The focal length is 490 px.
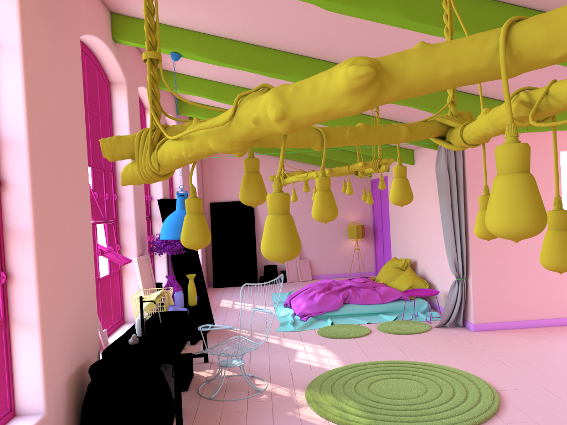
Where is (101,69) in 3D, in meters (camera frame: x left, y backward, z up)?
(2.01, -5.41, 1.64)

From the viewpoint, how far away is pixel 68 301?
3.65 meters

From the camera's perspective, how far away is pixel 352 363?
6027mm

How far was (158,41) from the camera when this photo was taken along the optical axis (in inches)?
68.3

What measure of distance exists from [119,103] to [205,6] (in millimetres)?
1821

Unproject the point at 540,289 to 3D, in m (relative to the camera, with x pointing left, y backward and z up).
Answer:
(-3.78, -7.22, -1.05)

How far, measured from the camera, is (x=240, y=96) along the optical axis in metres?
1.21

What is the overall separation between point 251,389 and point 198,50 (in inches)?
146

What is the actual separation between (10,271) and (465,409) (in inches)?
153

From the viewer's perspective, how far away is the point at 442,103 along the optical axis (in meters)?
5.38

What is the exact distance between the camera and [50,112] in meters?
3.51

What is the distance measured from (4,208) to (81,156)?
105cm

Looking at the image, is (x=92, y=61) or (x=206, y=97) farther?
(x=206, y=97)

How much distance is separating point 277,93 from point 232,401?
4.56 meters

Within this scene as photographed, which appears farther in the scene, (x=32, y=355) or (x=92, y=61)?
(x=92, y=61)

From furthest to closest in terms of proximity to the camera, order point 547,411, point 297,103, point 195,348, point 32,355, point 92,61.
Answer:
point 195,348
point 92,61
point 547,411
point 32,355
point 297,103

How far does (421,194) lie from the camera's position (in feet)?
30.1

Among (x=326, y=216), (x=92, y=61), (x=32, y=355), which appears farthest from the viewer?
(x=92, y=61)

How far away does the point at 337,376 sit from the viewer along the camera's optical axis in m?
5.47

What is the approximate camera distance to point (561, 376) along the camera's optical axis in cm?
526

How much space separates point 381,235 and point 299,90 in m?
11.5

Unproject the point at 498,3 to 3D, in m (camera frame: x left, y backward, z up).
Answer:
(-1.46, -3.33, 1.46)

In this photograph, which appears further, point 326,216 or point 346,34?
point 346,34
